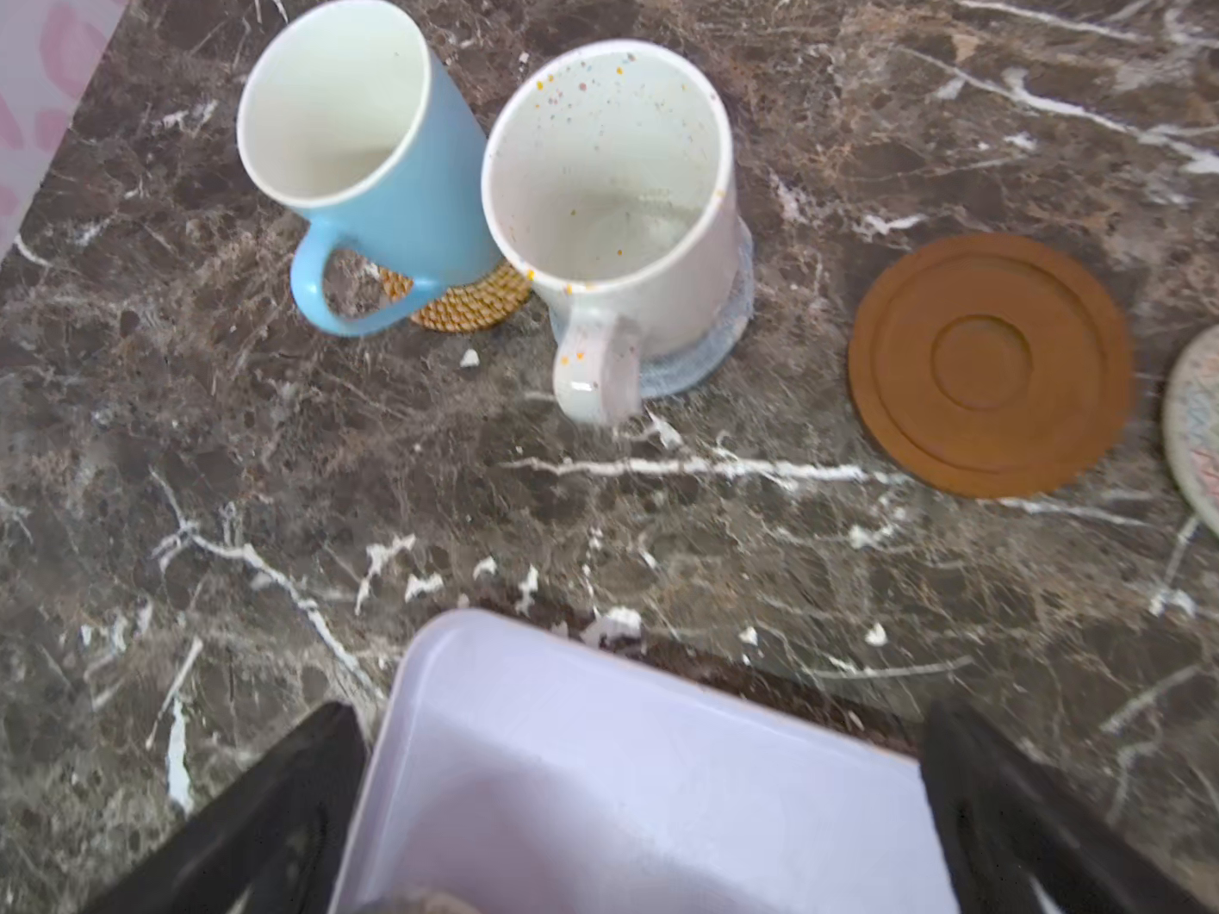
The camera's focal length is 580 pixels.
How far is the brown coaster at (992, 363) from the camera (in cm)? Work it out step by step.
Physical size ≈ 10.9 cm
Opposite edges: (981, 232), (999, 498)
Size in the image = sqrt((999 - 981)^2 + (498 - 232)^2) = 267 px
Distance from the camera = focal length * physical size / size in the image = 580 * 10.9 / 267 = 23.7 cm
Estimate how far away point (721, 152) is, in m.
0.195
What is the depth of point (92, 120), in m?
0.412
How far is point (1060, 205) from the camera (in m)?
0.264
